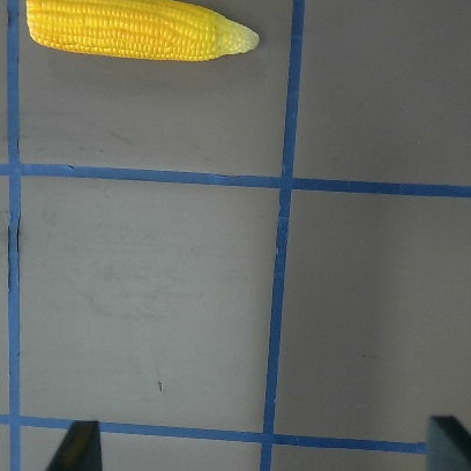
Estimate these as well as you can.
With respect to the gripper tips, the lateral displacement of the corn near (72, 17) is 0.125 metres left.
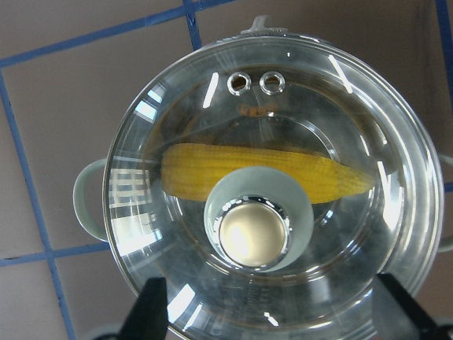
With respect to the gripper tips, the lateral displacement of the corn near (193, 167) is 0.052 metres left.
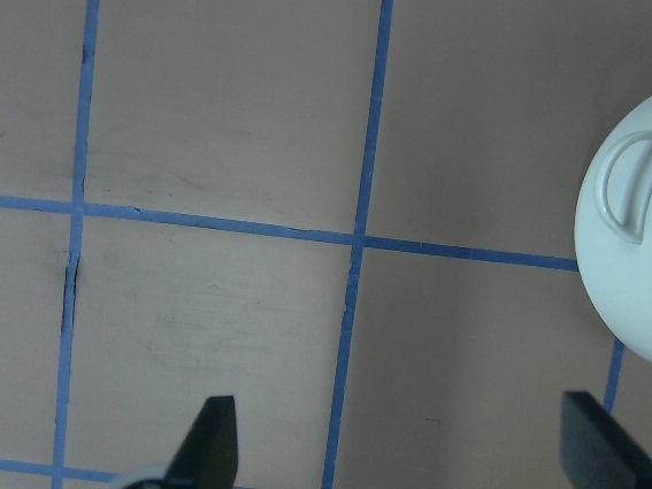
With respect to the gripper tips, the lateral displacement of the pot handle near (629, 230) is 0.172 metres right.
